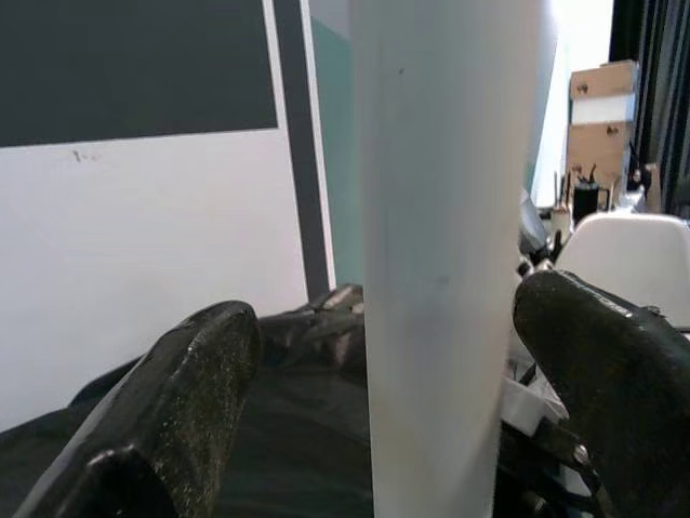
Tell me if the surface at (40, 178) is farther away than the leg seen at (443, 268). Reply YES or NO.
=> YES
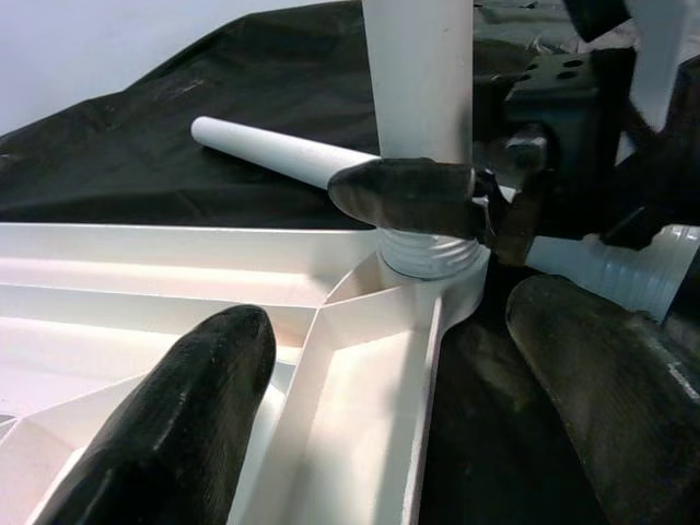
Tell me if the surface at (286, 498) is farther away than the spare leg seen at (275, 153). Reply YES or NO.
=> NO
